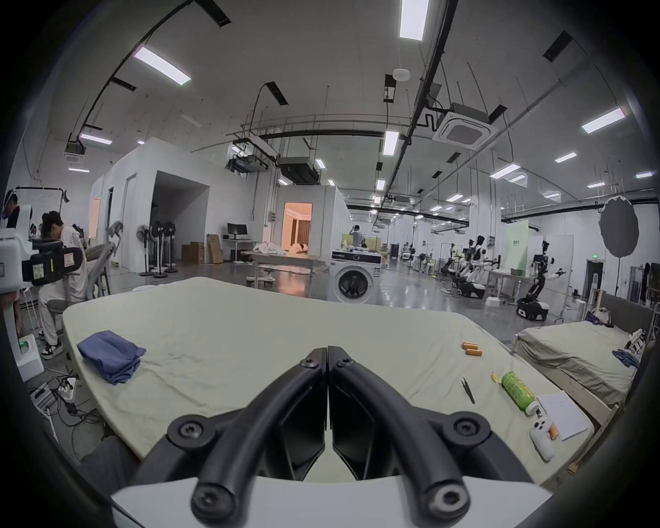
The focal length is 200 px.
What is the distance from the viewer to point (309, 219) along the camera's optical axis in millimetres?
7669

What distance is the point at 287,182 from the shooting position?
748.8cm

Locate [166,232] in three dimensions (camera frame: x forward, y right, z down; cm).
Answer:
(331.1, -364.8, -70.0)

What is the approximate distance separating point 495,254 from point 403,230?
13.226 feet

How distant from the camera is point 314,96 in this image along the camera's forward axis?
441.6cm

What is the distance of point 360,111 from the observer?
16.320ft

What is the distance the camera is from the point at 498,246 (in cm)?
529.3

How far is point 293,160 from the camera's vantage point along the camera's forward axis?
5.618m

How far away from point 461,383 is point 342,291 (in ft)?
6.347

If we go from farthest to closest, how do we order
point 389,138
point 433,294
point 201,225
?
point 201,225 → point 433,294 → point 389,138

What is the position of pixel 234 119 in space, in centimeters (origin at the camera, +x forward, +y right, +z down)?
(541.6, -358.8, -540.0)

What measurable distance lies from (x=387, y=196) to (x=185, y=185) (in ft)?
25.972

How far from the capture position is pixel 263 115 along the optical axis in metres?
5.351

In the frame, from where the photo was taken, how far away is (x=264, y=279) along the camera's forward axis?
3.462 metres

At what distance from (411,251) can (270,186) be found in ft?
20.306

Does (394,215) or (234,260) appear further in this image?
(394,215)

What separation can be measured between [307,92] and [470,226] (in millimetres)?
7112

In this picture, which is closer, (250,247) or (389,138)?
(389,138)

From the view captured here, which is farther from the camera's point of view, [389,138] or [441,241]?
[441,241]

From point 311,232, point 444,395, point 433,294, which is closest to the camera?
point 444,395

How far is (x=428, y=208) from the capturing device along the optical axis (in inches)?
324.83

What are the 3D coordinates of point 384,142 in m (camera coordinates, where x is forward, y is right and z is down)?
(3.902, 1.267, -2.844)

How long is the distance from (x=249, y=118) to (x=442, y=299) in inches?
328.03
